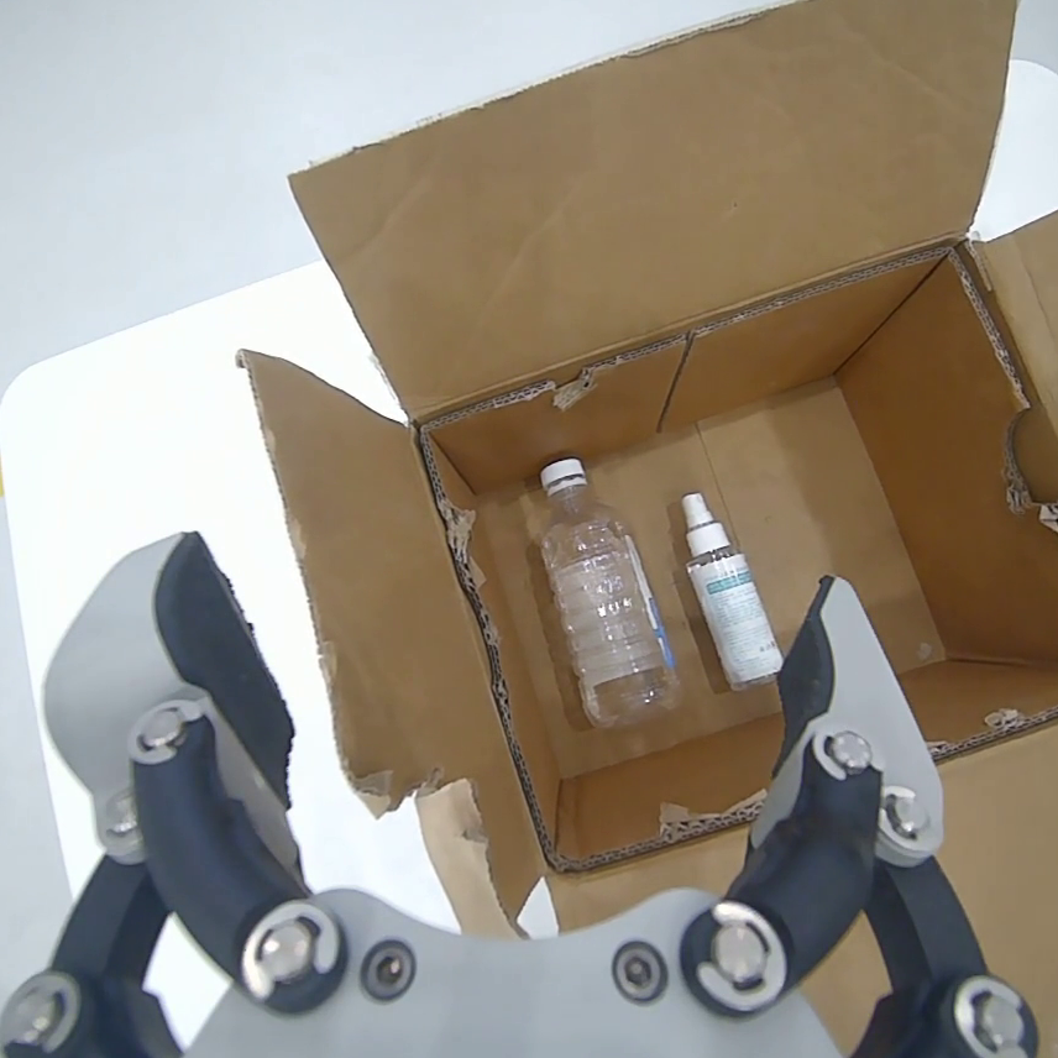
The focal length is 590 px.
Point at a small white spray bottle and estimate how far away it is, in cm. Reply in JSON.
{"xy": [727, 597], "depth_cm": 39.6}
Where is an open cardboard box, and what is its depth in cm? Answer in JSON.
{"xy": [1001, 414], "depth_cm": 29.5}
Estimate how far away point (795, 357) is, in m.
0.379
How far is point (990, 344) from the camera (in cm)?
28.7
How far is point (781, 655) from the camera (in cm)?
39.9
